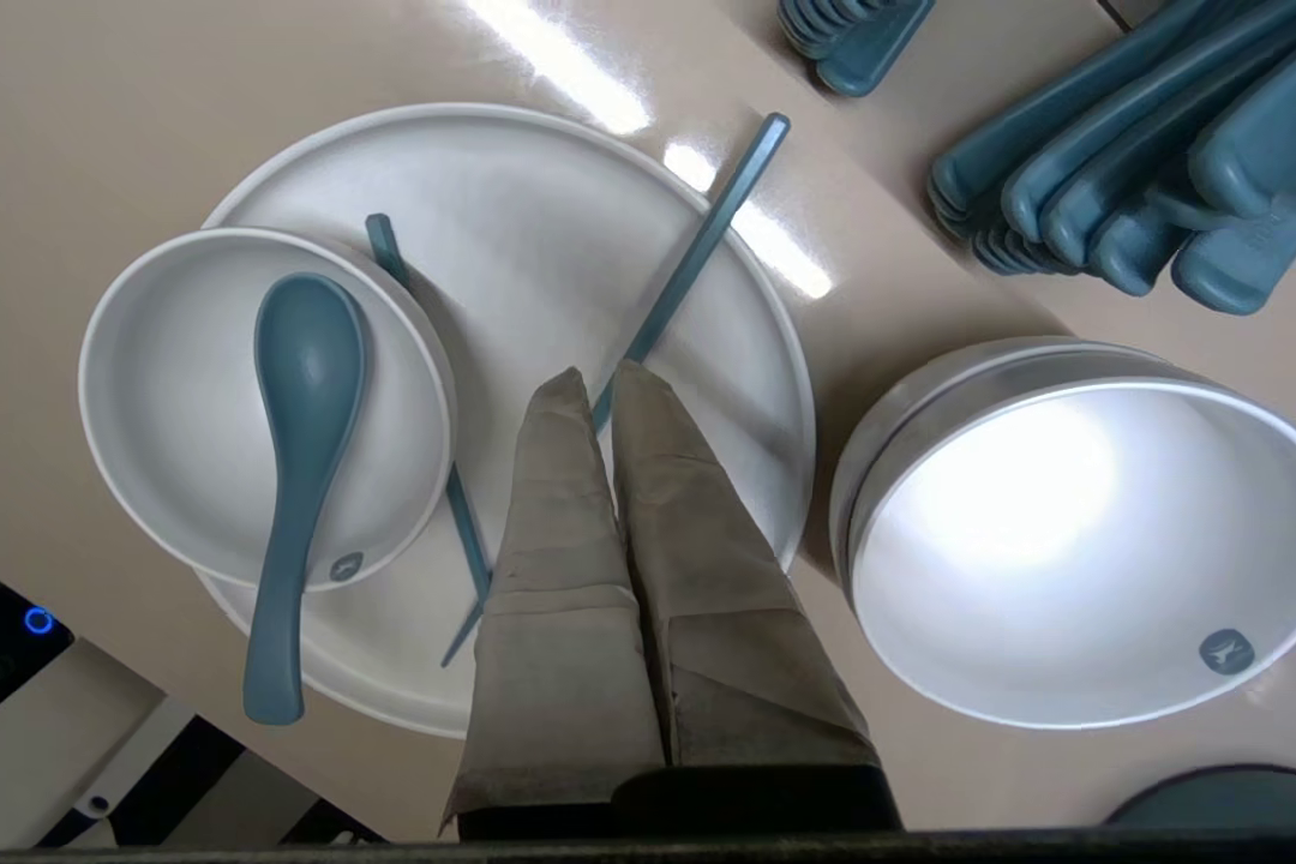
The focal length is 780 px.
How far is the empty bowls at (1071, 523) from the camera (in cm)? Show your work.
True span ≈ 11.6 cm
Edge pixels: (1071, 337), (1071, 729)
Span in the image = 729 - 337 = 392 px
Depth = focal length * true span / span in the image = 780 * 11.6 / 392 = 23.1 cm
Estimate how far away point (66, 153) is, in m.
0.278
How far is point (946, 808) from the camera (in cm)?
33.0
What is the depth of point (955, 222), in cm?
24.3
